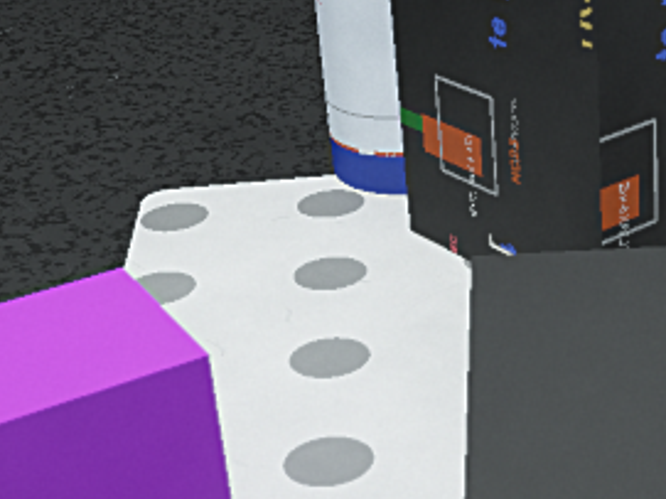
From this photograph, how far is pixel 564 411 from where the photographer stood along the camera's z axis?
14.94 inches

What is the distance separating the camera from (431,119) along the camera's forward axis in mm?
512

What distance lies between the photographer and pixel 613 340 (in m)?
0.408

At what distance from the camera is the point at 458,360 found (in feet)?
1.522
